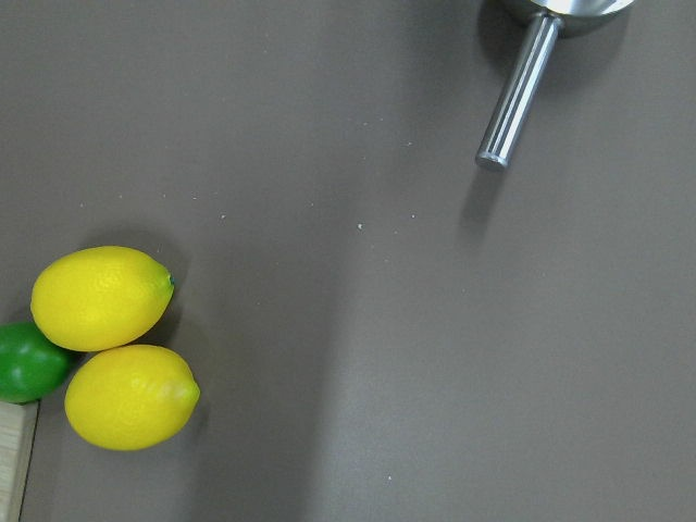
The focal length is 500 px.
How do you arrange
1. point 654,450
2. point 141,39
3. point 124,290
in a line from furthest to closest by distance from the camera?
point 141,39, point 654,450, point 124,290

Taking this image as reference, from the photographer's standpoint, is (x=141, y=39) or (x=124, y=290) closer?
(x=124, y=290)

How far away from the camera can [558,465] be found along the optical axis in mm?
340

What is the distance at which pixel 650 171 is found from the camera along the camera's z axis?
0.33m

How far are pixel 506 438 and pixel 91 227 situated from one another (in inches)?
13.00

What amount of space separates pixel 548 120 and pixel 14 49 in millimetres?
389

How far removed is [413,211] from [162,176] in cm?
18.2

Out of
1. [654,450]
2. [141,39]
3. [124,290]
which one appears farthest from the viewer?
[141,39]

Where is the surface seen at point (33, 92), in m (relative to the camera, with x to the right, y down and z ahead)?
(-0.234, -0.123, 0.371)

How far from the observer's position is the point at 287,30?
0.35m

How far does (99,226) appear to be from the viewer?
0.37 m

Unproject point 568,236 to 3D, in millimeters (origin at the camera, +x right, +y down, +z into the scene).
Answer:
(147, -15, 338)

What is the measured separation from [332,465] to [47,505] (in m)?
0.22

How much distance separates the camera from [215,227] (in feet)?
1.18

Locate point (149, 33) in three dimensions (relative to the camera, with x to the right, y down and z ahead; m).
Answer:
(-0.144, -0.163, 0.362)

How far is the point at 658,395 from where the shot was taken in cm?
33.4

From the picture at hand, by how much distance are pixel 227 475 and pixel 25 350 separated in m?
0.16

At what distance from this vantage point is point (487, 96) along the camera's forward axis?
1.120 ft

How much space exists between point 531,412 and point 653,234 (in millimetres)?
144

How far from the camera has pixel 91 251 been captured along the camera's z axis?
324 millimetres

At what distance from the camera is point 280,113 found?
0.35 meters

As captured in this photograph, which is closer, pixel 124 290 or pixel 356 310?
pixel 124 290

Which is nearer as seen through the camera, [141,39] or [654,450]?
[654,450]
